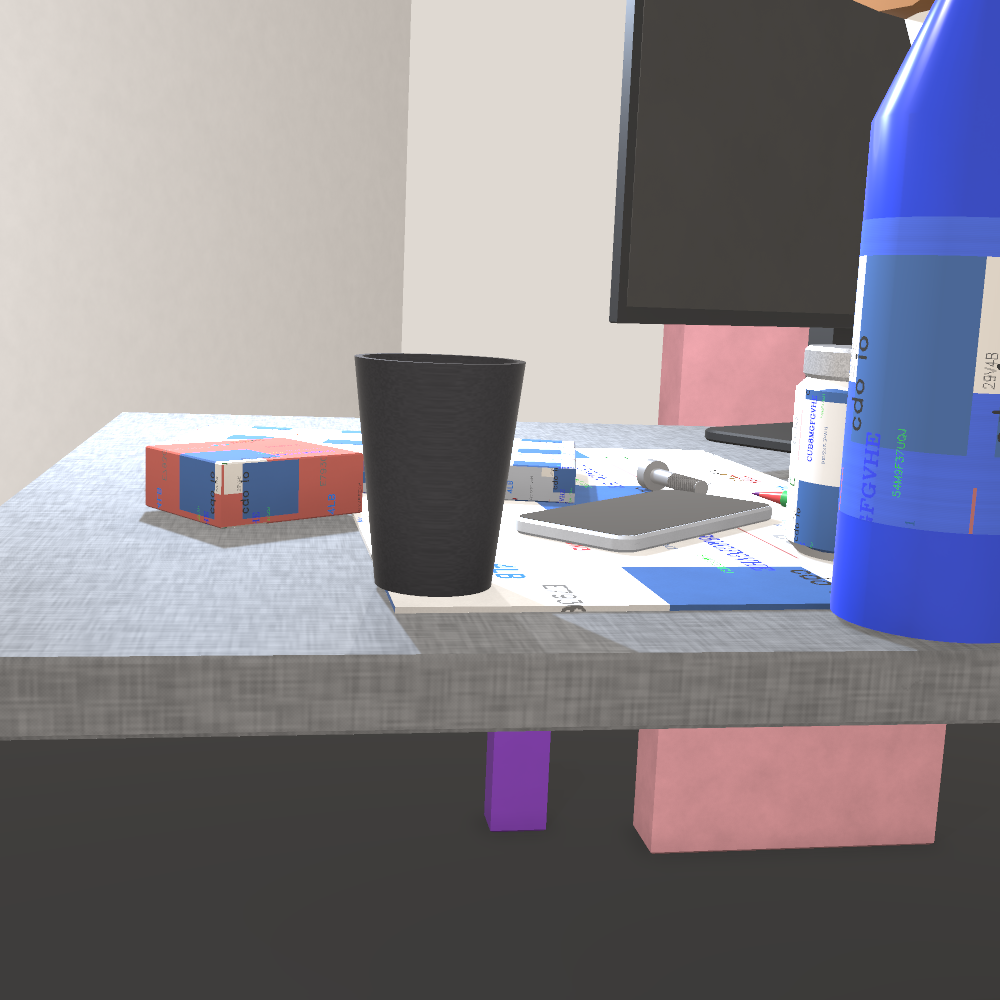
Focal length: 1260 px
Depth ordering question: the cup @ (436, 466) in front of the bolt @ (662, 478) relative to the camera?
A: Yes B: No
A
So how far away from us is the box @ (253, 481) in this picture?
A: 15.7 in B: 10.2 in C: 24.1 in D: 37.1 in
C
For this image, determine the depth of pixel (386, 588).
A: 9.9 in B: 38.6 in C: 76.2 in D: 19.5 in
D
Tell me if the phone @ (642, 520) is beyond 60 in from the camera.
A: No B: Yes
A
